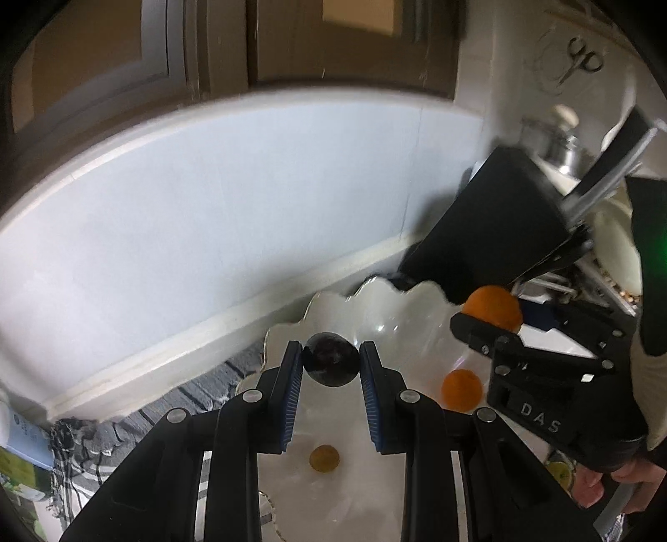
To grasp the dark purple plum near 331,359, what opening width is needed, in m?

0.029 meters

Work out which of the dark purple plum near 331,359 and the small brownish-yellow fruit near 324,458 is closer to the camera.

the dark purple plum

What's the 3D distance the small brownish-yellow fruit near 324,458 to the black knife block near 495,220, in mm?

268 millimeters

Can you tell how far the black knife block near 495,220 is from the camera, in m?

0.206 meters

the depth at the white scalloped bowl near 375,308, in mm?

274 millimeters

